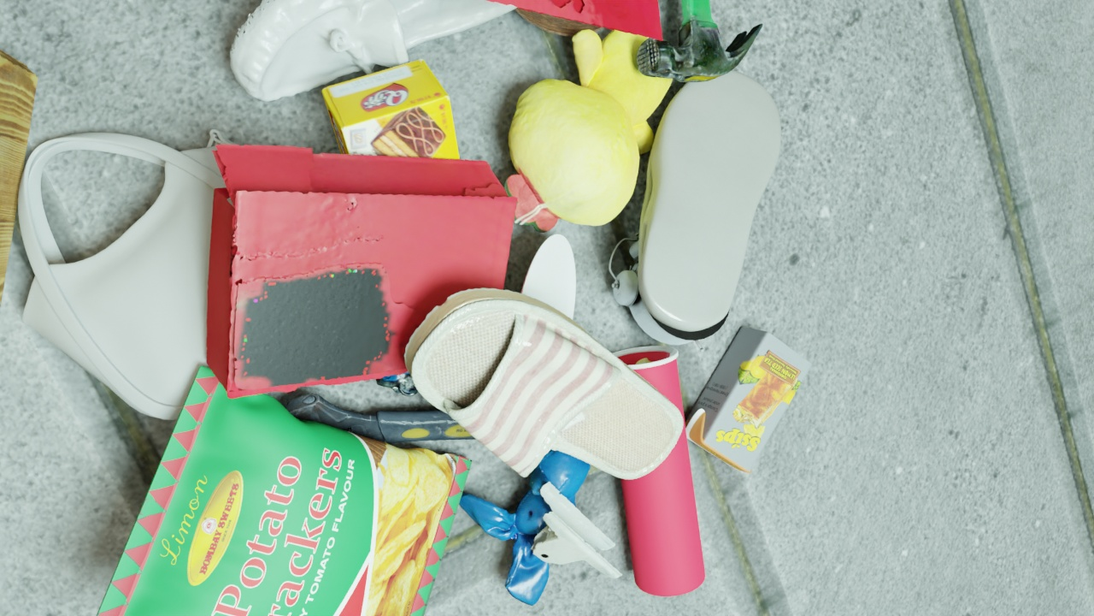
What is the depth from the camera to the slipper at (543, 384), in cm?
58.8
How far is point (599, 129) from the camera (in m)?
0.623
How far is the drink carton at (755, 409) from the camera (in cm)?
76.2
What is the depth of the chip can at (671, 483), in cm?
72.9
